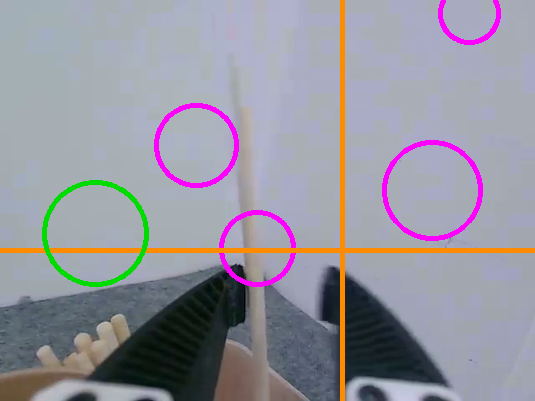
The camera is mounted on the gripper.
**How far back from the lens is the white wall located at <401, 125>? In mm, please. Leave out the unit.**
409

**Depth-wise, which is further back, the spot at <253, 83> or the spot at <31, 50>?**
spot at <253, 83>

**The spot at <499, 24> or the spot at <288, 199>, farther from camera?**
spot at <288, 199>

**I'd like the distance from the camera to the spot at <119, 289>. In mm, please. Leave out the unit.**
498

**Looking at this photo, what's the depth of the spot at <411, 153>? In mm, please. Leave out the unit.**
405

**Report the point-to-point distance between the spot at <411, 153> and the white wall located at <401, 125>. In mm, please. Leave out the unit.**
32

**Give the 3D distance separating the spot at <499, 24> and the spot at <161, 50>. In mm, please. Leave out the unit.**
346

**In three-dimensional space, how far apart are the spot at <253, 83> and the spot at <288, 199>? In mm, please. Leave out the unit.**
167

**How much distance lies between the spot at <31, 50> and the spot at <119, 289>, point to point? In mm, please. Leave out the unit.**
295

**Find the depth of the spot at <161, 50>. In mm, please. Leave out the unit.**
431

